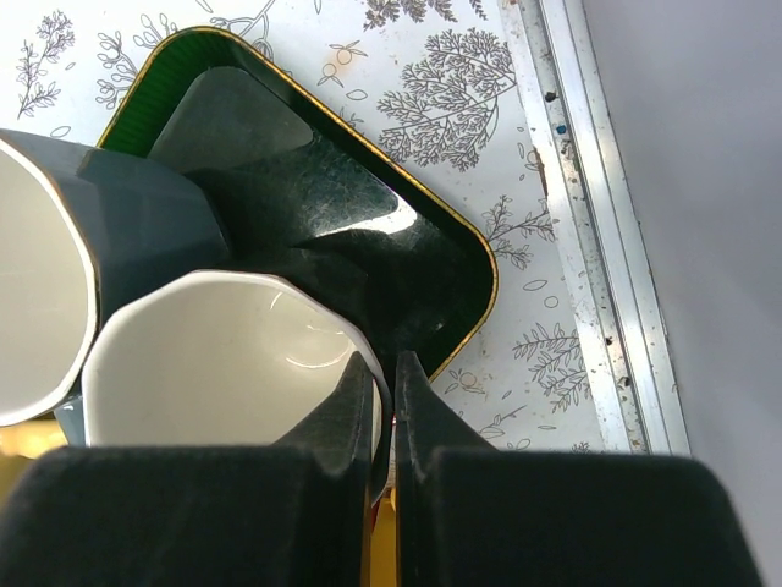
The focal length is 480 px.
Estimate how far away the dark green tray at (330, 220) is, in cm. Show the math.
Physical span ≈ 18.0 cm
Opposite edges: (142, 69), (472, 334)
Span in pixels = sqrt((472 - 142)^2 + (334 - 69)^2) = 423 px
Distance from the camera = focal length * physical span / span in pixels = 480 * 18.0 / 423 = 20.4 cm
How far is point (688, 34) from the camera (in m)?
0.159
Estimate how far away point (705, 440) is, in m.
0.240
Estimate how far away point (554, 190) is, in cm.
23.1
